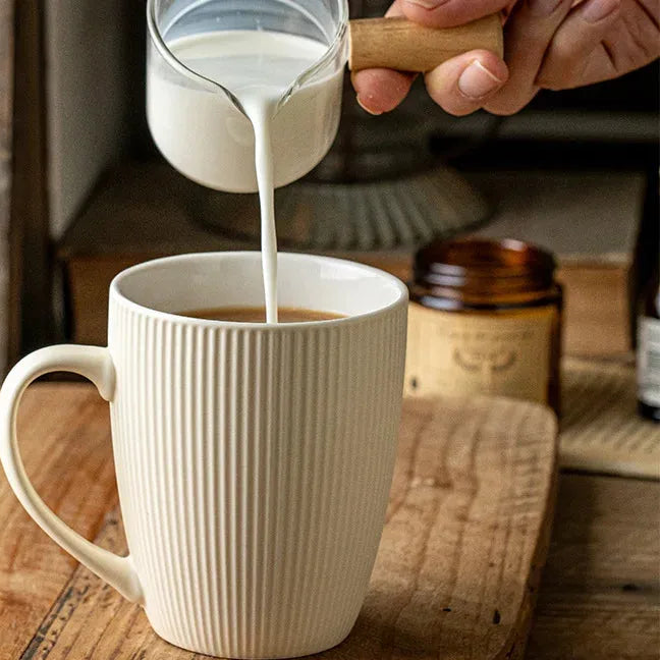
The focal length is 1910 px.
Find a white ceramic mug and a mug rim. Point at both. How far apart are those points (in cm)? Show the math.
White ceramic mug: pixel (240, 448), depth ≈ 54.0 cm
Mug rim: pixel (257, 326), depth ≈ 52.9 cm
Offset in the image plane ≈ 3.4 cm
Depth offset = 54.0 - 52.9 = 1.1 cm
Straight-line distance = √(offset in the image plane² + depth offset²) = √(3.4² + 1.1²) = 3.6 cm
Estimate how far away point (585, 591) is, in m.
0.652
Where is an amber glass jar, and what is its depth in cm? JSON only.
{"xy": [485, 322], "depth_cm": 77.5}
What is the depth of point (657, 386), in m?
0.788
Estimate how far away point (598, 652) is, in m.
0.611
